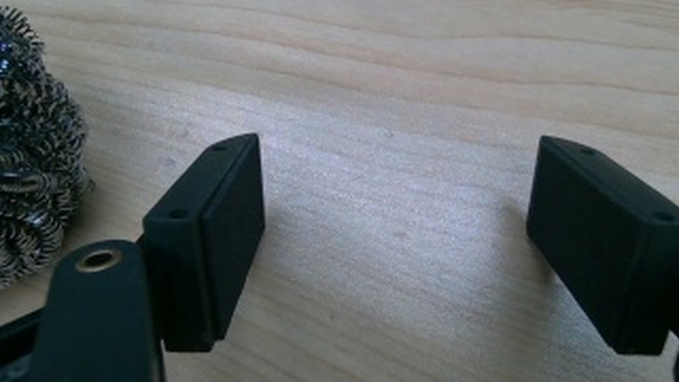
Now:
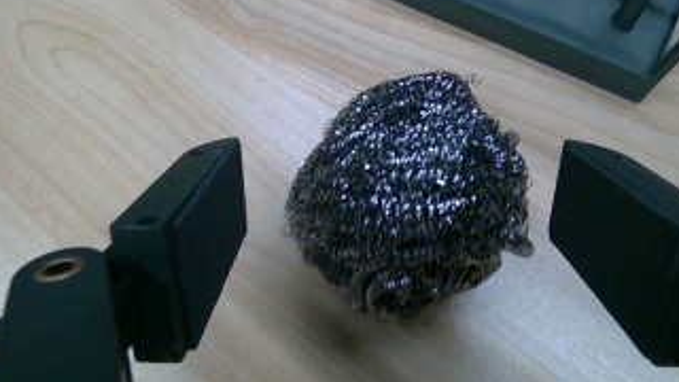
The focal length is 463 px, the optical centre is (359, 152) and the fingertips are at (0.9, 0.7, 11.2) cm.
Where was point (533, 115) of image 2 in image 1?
[204, 18]
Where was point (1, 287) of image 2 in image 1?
out of view
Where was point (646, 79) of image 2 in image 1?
out of view
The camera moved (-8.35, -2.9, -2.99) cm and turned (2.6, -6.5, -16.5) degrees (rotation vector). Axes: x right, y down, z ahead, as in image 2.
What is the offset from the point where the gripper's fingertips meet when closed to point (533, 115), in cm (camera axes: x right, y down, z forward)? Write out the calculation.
Match in image 1: (204, 18)
Lens distortion: small
With the camera's turn undone = (204, 18) rotated by (-2.6, 6.5, 16.5) degrees = (301, 14)
Disparity in x = 301 - 533 = -232 px
Pixels from centre = 301 - 359 = -58 px
Depth = (focal length * move right - pixels from centre * move ahead) / disparity = (463 * (-8.35) - (-58) * (-2.99)) / (-232) = (-3866.05 - 173.42) / (-232) = -4039.47 / (-232) = 17.4 cm
Right of the camera = (x - centre x) * depth / focal length = (533 - 359) * 17.4 / 463 = 6.5 cm
Down from the camera = (y - centre y) * depth / focal length = (115 - 152) * 17.4 / 463 = -1.4 cm
From the fingertips = (right, down, depth) - fingertips = (6.5, -1.4, 17.4) - (0.9, 0.7, 11.2) = (5.6, -2.1, 6.2) cm
Is that point where the fingertips would close? no
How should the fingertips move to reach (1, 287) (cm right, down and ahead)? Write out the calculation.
Match in image 1: out of view, so can't triangulate
Estimated depth: about 13.1 cm
Right of the camera: about -10.3 cm
Down from the camera: about 3.9 cm
From the fingertips = (right, down, depth) - fingertips = (-10.3, 3.9, 13.1) - (0.9, 0.7, 11.2) = (-11.2, 3.2, 1.9) cm
Is that point where the fingertips would close? no
